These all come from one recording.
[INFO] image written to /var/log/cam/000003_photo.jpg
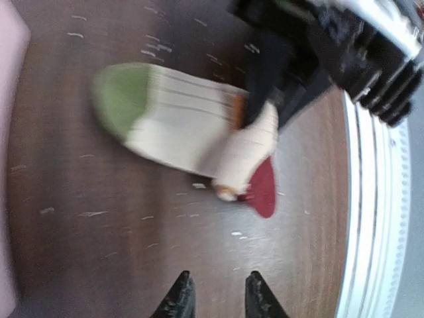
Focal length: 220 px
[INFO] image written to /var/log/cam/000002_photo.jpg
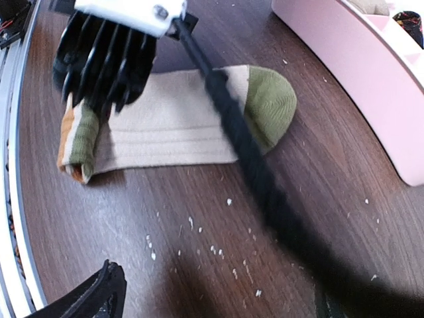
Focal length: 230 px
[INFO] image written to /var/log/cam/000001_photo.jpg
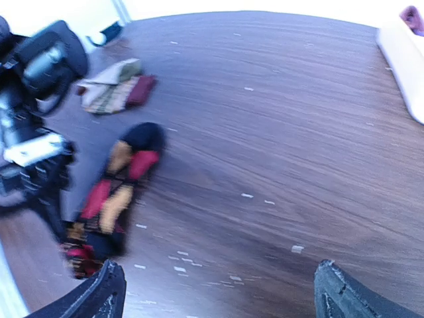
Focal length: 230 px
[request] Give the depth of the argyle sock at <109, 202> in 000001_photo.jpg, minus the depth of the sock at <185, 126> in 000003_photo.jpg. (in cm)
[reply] 5.6
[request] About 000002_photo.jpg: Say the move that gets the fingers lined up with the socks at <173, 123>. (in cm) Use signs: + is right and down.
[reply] -3.5, -4.2
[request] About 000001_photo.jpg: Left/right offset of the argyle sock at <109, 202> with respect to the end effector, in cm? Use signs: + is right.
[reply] -11.9
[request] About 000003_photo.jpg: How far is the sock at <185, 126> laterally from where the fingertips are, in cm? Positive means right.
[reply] -2.7
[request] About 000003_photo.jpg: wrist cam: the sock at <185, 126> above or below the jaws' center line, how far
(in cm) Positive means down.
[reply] -4.4
